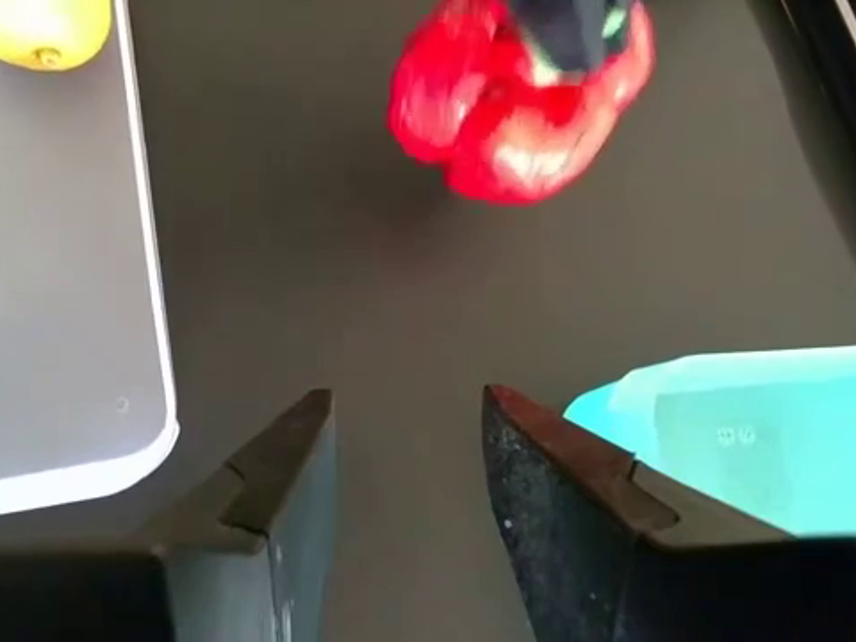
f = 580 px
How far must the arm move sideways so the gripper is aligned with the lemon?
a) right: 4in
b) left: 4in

b

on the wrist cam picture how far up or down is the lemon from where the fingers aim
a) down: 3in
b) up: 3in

b

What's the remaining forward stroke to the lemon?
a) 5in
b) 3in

a

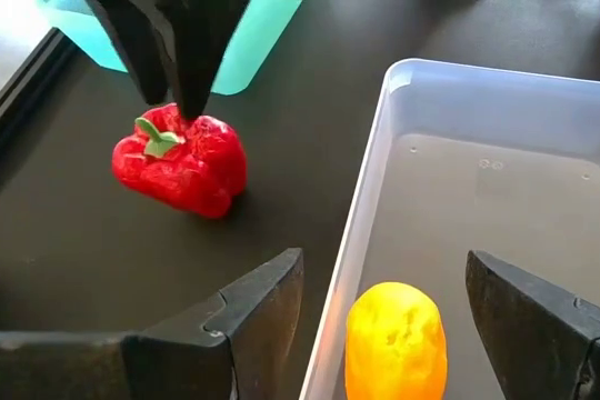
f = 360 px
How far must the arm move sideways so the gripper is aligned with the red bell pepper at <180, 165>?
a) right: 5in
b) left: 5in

b

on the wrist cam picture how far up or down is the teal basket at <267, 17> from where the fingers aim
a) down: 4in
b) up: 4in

b

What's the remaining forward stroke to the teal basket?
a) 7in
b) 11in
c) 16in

b

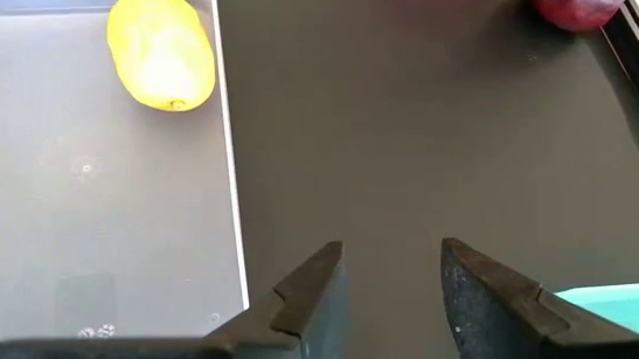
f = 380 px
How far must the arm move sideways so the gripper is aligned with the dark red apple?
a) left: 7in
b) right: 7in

b

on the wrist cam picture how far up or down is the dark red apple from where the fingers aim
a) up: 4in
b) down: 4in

a

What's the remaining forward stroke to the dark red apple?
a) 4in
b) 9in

b

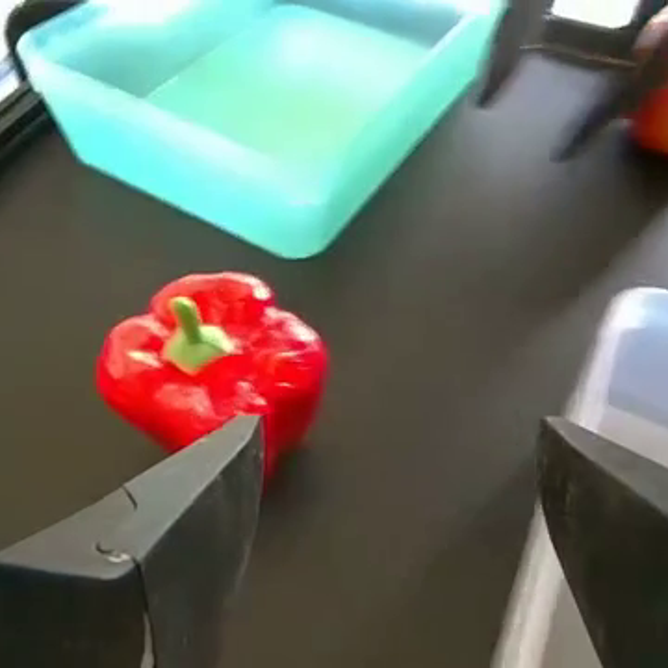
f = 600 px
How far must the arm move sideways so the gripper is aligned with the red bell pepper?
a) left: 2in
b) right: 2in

a

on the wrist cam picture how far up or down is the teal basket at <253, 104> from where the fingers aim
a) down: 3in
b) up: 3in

b

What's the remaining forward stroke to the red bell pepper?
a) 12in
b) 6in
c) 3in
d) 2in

c

